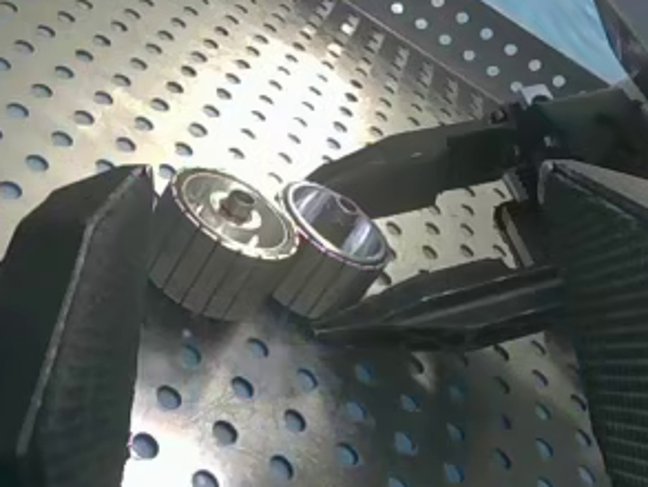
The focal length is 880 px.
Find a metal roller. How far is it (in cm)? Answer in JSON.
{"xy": [224, 244], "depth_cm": 21.0}
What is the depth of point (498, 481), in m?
0.23
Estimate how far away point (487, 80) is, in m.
0.44
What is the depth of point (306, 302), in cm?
23.0
